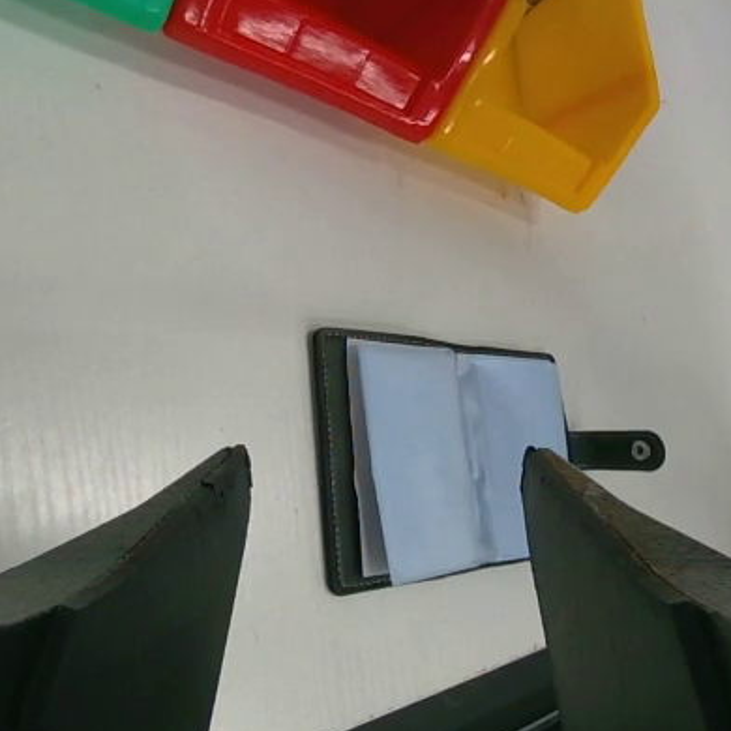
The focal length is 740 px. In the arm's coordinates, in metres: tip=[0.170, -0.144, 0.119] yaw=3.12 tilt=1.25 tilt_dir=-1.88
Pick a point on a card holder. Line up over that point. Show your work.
Card holder: pixel (636, 450)
Where the gripper would land: (157, 500)
Gap right in the image ≈ 0.237 m
Gap up in the image ≈ 0.036 m
Image right, in the arm's axes = (cos(yaw), sin(yaw)) = (cos(3.12), sin(3.12)) = (-1.000, 0.022)
Image up, in the arm's axes = (-sin(yaw), cos(yaw)) = (-0.022, -1.000)
Move = gap right × image right + gap up × image up = 0.237 × (-1.000, 0.022) + 0.036 × (-0.022, -1.000) = (-0.238, -0.031) m
New position = tip + move = (0.170, -0.144) + (-0.238, -0.031) = (-0.068, -0.175) m
Length of the move = √((-0.238)² + (-0.031)²) = 0.240 m
Lined up before the move (within 0.02 m)? 0.240 ≥ 0.02, so no
